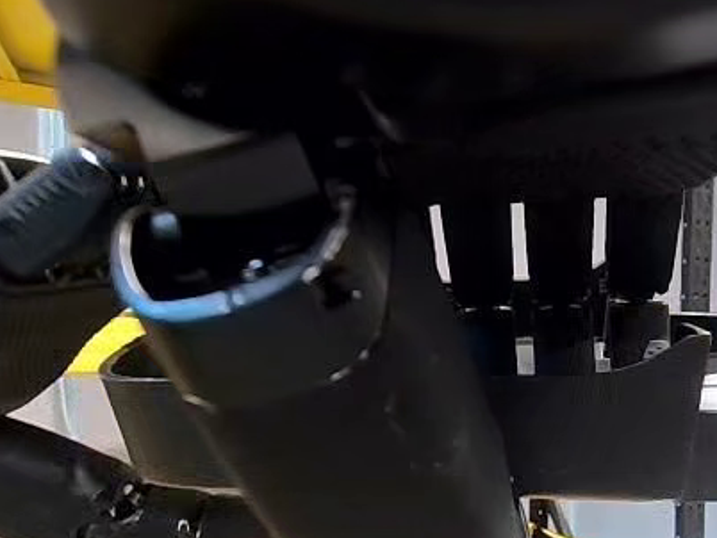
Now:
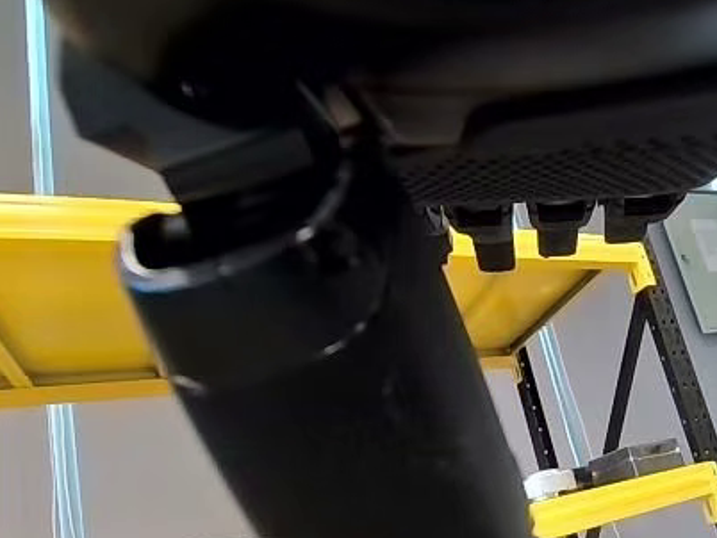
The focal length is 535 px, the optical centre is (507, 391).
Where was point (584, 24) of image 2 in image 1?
on the gripper
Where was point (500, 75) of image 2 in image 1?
on the gripper
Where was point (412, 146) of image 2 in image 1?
on the gripper
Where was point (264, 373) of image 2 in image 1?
on the gripper
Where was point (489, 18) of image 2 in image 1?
on the gripper
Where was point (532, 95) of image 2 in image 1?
on the gripper
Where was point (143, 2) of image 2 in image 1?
on the gripper
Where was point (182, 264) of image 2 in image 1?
on the gripper
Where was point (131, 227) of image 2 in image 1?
on the gripper
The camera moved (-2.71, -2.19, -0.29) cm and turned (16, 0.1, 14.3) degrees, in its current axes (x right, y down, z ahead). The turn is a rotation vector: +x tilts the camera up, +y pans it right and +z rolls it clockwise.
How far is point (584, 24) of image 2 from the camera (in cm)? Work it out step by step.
In image 1: it moves with the camera, so can't triangulate
Estimated depth ≈ 4.5 cm
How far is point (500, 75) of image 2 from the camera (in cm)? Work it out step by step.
In image 1: it moves with the camera, so can't triangulate
Estimated depth ≈ 5.0 cm
